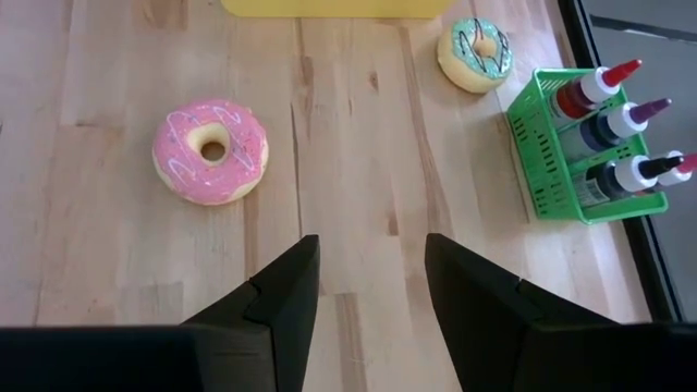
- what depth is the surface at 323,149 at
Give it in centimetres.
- 31 cm
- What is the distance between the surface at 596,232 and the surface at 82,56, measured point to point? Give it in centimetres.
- 51 cm
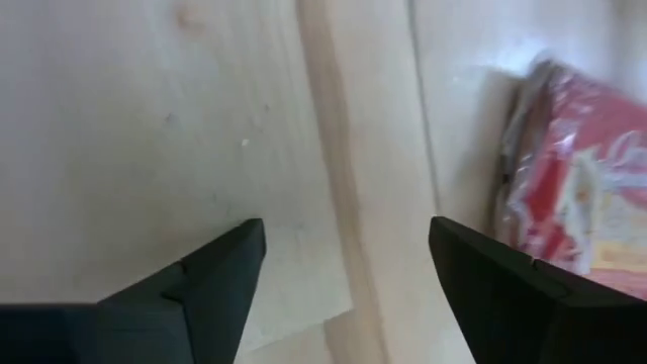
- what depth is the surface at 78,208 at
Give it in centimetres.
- 9 cm
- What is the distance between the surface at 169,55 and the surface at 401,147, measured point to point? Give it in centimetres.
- 9 cm
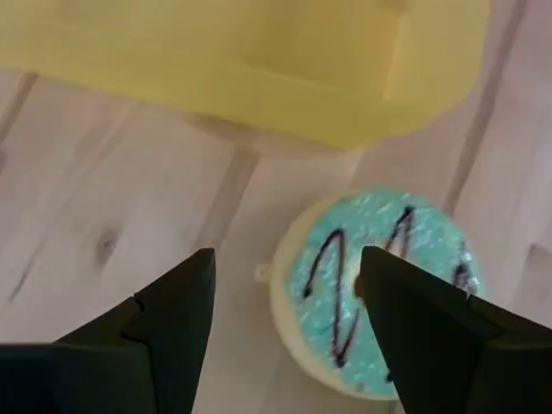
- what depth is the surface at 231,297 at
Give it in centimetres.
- 17 cm
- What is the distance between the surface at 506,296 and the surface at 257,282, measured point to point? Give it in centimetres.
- 11 cm
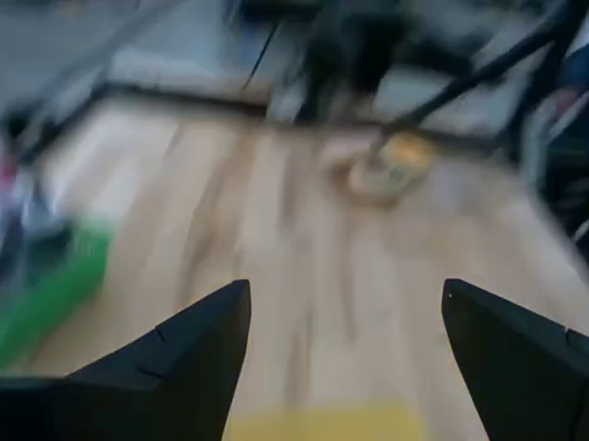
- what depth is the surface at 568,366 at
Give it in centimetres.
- 6 cm
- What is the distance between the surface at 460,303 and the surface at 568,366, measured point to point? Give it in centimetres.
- 3 cm
